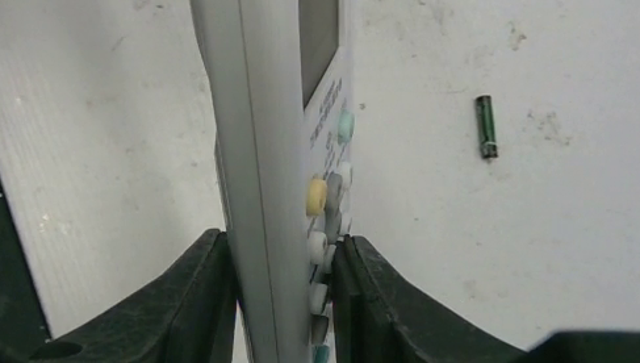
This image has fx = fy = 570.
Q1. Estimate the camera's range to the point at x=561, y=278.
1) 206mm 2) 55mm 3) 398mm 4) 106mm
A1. 3

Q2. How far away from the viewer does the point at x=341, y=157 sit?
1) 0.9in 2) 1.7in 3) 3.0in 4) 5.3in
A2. 4

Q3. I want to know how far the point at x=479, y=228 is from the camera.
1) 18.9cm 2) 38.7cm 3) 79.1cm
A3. 2

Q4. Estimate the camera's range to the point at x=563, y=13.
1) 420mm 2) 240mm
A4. 1

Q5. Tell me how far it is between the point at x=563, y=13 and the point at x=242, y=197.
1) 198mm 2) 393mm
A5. 2

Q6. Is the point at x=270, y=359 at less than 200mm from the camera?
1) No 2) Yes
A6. 2

